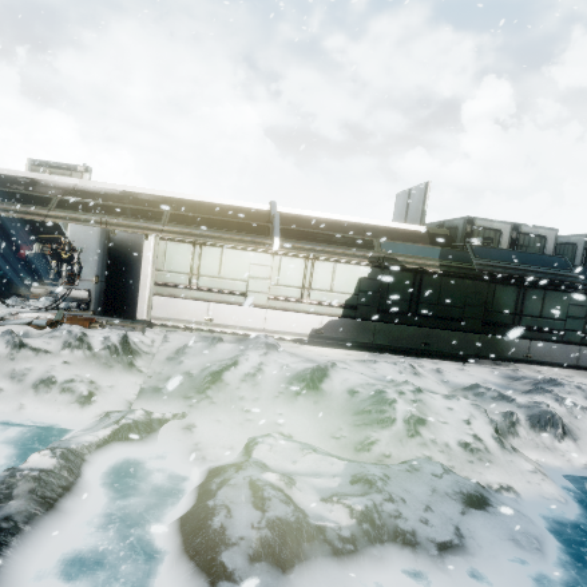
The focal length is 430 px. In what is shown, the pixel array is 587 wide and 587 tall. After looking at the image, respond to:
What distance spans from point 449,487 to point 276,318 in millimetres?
7662

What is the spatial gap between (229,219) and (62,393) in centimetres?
806

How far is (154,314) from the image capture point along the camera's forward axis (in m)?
13.1

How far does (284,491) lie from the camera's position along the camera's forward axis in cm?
592

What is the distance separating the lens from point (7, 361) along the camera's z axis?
8.62 meters

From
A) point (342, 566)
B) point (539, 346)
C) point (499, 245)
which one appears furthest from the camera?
point (499, 245)

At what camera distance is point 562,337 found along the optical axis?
50.6ft

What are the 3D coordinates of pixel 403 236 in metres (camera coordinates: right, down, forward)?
(4.07, -2.17, 16.83)

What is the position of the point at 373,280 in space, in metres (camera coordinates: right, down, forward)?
(2.52, -0.42, 14.20)

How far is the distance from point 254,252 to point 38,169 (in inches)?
441

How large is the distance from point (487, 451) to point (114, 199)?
13.5 meters

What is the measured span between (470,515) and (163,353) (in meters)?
7.96

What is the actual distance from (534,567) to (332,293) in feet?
29.8

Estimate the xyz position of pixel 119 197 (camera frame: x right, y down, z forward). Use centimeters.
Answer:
(-633, -348, 1500)

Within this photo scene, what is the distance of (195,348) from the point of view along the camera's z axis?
11216 mm

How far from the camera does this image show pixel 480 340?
49.1ft

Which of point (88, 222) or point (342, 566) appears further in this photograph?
point (88, 222)

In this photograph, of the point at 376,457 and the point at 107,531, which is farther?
the point at 376,457

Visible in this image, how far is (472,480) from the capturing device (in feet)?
25.0

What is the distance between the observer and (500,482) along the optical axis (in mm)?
7904

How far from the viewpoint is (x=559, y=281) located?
14.6m

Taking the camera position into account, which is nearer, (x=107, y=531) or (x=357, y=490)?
(x=107, y=531)

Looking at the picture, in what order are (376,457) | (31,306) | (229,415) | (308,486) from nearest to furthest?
(308,486) < (376,457) < (229,415) < (31,306)
